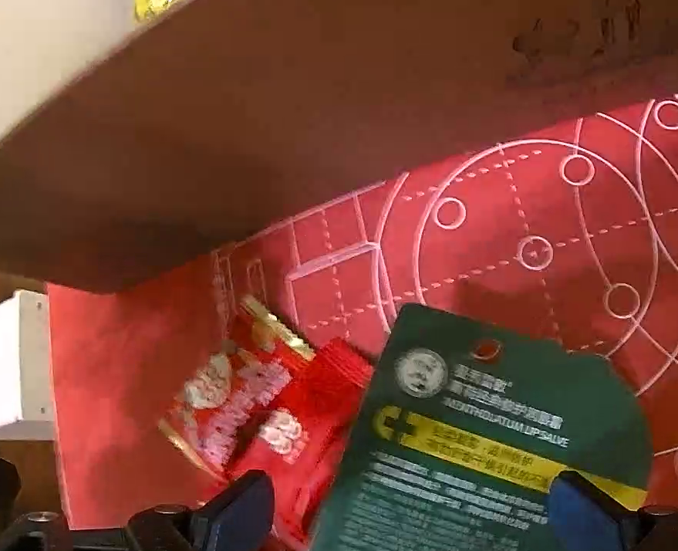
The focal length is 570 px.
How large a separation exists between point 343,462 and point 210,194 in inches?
4.07

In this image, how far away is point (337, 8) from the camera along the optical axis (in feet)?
0.40

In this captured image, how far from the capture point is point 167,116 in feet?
0.50

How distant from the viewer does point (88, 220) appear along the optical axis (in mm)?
198

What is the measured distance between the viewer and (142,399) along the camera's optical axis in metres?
0.25

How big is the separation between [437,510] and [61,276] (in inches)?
7.53

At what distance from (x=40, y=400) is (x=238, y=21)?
92.6 cm

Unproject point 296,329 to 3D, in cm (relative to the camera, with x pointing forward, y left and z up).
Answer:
(21.9, 1.6, -2.0)

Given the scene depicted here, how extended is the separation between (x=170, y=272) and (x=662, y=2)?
0.22 metres

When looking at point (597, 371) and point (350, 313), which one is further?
point (350, 313)

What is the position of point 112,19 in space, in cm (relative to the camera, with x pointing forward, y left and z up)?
(32.7, 14.8, 16.7)

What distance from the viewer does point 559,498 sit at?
4.45 inches

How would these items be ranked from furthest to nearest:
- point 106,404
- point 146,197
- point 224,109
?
point 106,404, point 146,197, point 224,109

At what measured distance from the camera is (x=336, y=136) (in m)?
0.18

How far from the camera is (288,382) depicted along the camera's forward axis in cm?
20.8

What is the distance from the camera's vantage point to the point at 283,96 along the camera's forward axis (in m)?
0.15

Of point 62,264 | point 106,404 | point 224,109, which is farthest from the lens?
point 106,404

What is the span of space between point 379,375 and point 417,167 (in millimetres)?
84

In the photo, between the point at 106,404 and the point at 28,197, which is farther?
the point at 106,404

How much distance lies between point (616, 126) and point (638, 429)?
0.10 m

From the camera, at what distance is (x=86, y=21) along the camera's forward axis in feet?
1.00

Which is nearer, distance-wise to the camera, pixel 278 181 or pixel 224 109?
pixel 224 109

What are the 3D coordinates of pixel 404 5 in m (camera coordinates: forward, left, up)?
(0.124, -0.014, 0.063)
